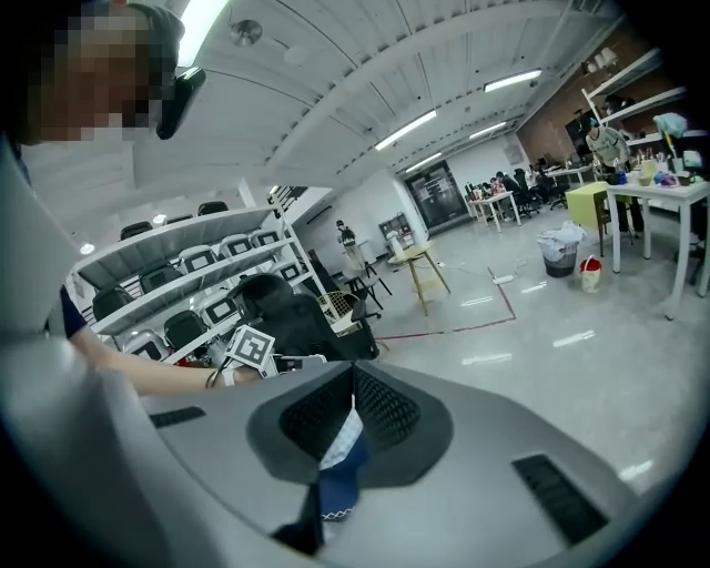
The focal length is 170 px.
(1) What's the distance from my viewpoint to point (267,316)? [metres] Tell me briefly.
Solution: About 0.65 meters from the camera.
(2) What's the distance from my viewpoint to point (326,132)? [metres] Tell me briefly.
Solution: About 2.21 meters from the camera.
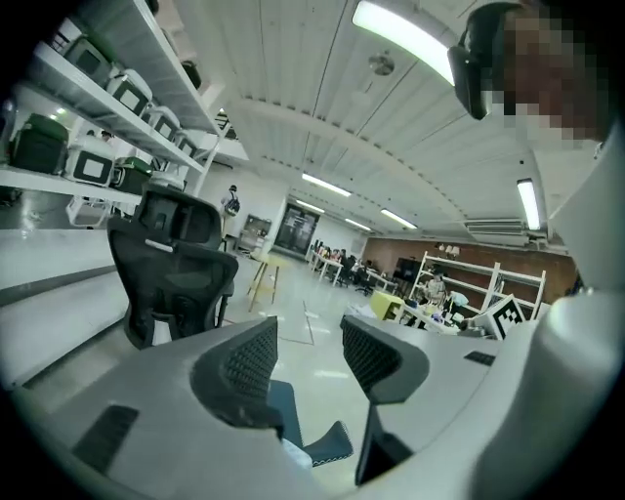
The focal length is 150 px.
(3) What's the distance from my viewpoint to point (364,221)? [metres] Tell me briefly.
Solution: About 5.06 meters from the camera.
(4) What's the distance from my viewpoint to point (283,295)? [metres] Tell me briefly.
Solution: About 2.72 meters from the camera.
